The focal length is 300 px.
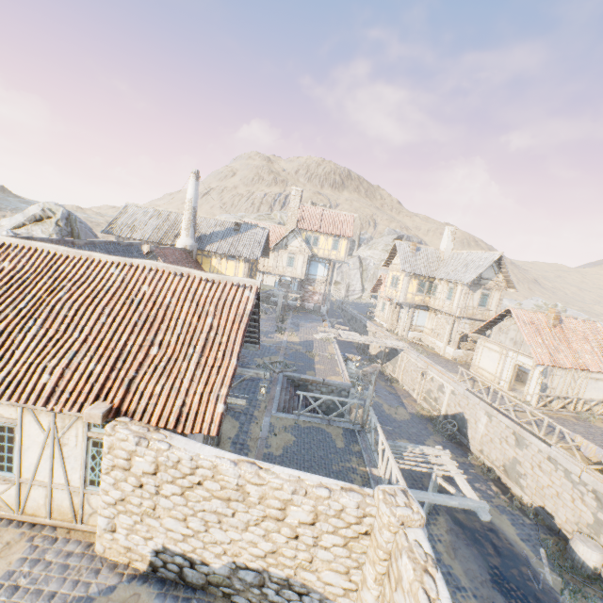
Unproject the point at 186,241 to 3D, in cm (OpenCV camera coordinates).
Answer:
(-955, -495, 2494)

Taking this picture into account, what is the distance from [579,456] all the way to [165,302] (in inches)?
762

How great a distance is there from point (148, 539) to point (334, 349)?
61.9 feet

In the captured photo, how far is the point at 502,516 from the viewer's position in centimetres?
1411

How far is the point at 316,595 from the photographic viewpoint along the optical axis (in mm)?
5691

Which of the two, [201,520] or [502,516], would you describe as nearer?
[201,520]

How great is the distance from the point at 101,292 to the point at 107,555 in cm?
611

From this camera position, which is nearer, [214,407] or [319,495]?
[319,495]

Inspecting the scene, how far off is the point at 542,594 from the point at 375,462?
7.46 meters

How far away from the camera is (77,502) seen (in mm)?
6879

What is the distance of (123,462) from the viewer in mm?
6086

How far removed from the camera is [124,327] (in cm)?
767

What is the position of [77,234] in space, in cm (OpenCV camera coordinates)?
(-1650, -497, 2223)

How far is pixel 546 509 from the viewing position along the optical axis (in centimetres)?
1436

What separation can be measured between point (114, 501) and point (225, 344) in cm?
391

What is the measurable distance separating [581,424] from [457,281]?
13.0 m

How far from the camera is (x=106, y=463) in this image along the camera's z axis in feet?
20.2

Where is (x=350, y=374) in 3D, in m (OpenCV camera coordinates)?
(4.18, 6.29, 25.97)

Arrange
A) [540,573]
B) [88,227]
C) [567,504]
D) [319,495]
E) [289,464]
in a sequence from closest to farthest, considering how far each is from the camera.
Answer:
1. [319,495]
2. [289,464]
3. [540,573]
4. [567,504]
5. [88,227]

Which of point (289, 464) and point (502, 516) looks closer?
point (289, 464)

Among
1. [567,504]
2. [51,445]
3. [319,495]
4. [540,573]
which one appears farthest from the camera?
[567,504]

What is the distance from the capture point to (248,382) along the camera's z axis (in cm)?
1587

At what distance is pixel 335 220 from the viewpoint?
37500mm
